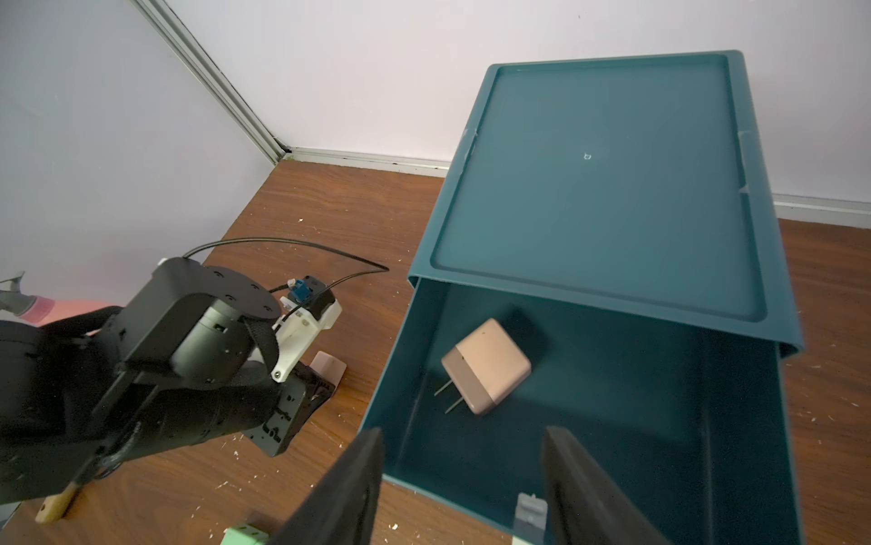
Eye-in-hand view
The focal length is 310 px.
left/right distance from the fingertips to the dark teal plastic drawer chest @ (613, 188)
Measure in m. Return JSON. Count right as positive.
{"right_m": 0.102}
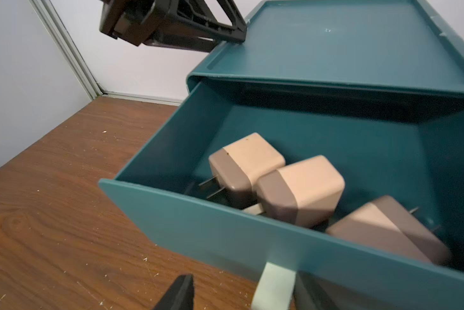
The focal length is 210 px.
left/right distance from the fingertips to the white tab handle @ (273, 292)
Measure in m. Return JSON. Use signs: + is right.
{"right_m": 0.018}
